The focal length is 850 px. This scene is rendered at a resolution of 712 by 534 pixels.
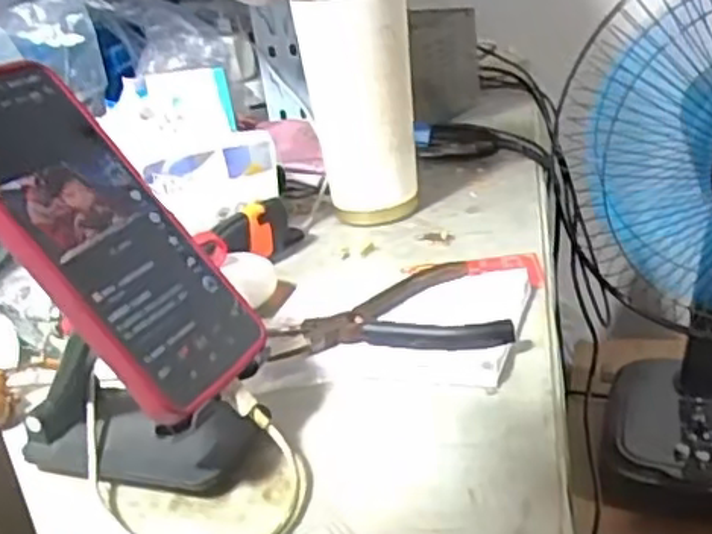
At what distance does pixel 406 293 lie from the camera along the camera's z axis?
1.661 feet

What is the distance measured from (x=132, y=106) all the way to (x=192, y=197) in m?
0.122

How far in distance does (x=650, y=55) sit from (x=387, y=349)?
0.394 meters

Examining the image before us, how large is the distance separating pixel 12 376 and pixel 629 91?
0.517m

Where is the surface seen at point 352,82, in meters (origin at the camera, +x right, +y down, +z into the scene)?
(-0.002, -0.131, 0.603)

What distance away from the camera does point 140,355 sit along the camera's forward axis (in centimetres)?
35.0

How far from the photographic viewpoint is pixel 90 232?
366mm

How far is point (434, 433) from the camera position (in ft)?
1.285

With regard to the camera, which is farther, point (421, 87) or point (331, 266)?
point (421, 87)

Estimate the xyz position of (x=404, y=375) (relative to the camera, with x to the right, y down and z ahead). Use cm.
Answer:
(2.5, 5.6, 43.7)

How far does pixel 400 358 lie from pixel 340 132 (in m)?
0.238

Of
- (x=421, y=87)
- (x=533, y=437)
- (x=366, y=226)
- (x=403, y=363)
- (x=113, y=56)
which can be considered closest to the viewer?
(x=533, y=437)

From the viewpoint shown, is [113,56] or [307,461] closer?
[307,461]

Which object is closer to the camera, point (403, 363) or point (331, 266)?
point (403, 363)

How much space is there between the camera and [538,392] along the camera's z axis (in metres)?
0.409

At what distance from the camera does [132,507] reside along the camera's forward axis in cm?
37.6

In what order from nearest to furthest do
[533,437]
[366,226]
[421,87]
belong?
[533,437] → [366,226] → [421,87]

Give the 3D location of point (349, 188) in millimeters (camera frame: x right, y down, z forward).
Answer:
(-5, -60, 653)

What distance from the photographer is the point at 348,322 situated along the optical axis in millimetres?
470

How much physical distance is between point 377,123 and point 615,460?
403mm

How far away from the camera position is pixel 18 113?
0.375 metres

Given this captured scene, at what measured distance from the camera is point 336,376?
0.438 meters

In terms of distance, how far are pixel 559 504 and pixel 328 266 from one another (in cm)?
29.0
